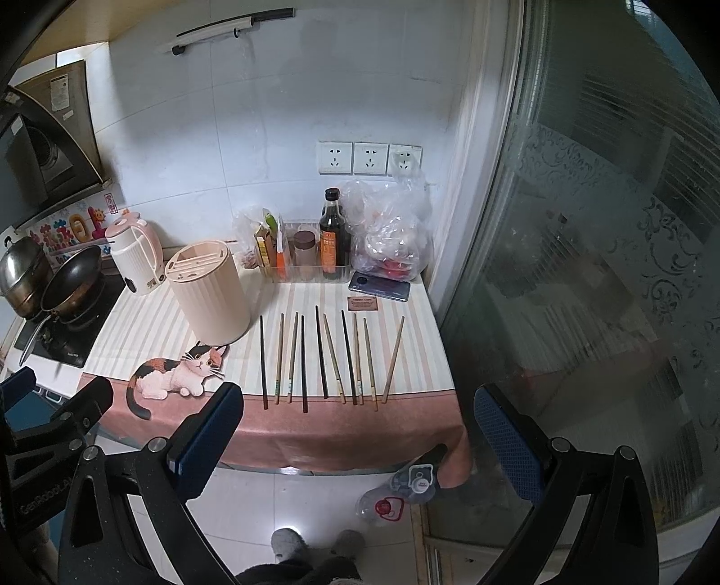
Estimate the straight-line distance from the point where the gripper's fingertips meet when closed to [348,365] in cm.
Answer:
46.0

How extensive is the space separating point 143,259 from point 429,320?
0.831m

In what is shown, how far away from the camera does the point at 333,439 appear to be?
18.95 inches

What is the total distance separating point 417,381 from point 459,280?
33.5cm

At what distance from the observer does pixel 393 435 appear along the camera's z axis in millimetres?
488

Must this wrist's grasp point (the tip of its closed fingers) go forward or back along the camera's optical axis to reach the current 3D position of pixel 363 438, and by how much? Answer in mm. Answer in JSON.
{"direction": "forward", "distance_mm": 357}

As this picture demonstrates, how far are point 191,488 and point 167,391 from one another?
1.922 feet

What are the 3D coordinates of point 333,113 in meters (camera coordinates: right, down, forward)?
(-0.065, -0.460, 0.551)

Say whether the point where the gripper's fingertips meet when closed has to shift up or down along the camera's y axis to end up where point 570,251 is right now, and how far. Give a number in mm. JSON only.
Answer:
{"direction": "up", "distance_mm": 124}

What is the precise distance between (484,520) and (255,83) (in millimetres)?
1232

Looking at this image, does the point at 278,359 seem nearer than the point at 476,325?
Yes

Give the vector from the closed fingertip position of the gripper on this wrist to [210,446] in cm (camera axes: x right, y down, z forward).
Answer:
(-5.2, 1.2, -5.3)

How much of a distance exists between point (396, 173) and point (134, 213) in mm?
774

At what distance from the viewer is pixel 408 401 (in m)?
0.530

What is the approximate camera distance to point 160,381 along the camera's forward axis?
0.503 metres

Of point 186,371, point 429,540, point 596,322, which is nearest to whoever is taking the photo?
point 596,322

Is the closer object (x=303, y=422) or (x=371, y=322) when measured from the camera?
(x=303, y=422)

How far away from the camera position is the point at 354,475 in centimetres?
107.0

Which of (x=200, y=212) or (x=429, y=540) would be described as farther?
(x=429, y=540)

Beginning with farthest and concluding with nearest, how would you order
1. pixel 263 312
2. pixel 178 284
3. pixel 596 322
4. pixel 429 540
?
1. pixel 429 540
2. pixel 263 312
3. pixel 178 284
4. pixel 596 322

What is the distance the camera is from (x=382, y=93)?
519mm

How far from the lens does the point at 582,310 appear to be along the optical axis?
13.20 inches

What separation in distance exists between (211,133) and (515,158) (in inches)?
28.22

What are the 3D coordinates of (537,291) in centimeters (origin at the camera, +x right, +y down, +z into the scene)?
(33.5, -2.7, 45.4)

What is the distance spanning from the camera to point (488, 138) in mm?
482

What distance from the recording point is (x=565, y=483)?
4.7 cm

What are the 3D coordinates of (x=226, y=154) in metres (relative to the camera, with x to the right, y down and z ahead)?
(-0.352, -0.398, 0.592)
